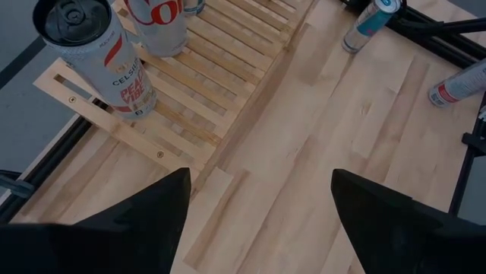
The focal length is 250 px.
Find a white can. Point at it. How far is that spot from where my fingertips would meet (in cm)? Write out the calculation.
Where the fingertips would meet: at (267, 182), depth ≈ 11.0 cm
White can: at (463, 84), depth ≈ 51.1 cm
Ahead = object depth − fingertip depth = 51.1 − 11.0 = 40.1 cm
Right of the fingertips ≈ 44.9 cm
Down from the fingertips ≈ -13.4 cm
Total distance = √(ahead² + right² + down²) = √(40.1² + 44.9² + (-13.4)²) = 61.7 cm
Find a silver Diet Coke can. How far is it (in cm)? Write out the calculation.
Location: (159, 20)
Opposite edges: (136, 28), (186, 28)
Size in the image = 186 − 136 = 50 px
Actual size ≈ 6.1 cm
Distance = focal length × actual size ÷ size in the image = 250 × 6.1 ÷ 50 = 30.5 cm
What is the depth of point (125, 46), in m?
0.21
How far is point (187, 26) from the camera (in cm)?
36.8
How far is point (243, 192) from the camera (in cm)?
48.1
